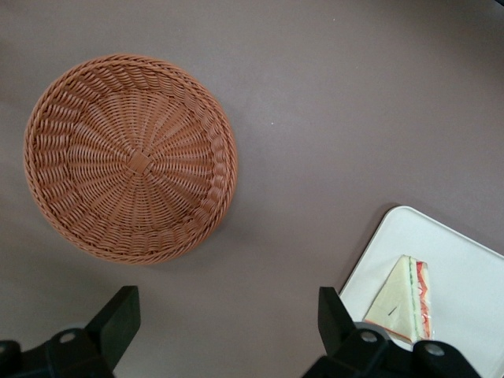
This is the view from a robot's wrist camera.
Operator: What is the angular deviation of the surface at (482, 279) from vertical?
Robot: about 90 deg
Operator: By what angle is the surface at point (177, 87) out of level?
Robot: about 62 deg
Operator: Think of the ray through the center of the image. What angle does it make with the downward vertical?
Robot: about 10 deg
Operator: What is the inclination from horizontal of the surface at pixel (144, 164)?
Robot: about 1 deg
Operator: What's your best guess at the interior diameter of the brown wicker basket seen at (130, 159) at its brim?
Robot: about 27.2 cm
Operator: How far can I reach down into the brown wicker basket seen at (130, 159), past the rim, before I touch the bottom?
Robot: about 4.3 cm
